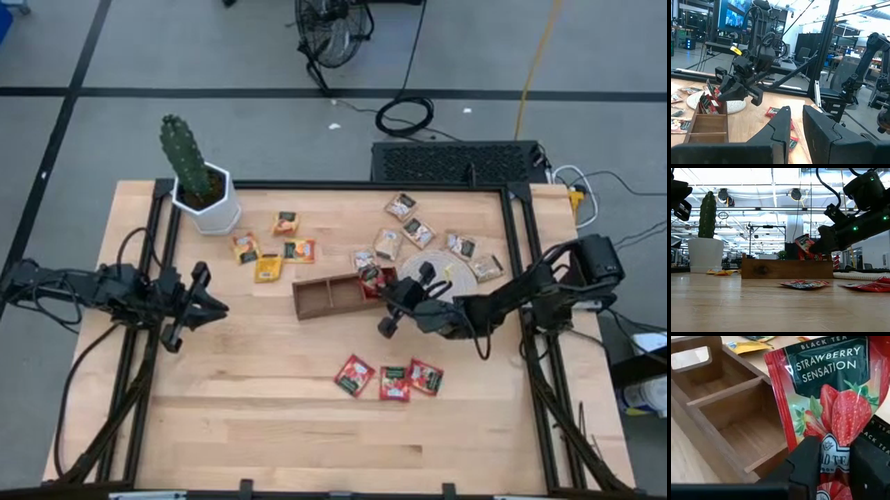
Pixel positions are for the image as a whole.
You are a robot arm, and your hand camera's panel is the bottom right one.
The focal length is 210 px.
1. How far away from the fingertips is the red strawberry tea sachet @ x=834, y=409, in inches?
~0.8 in.
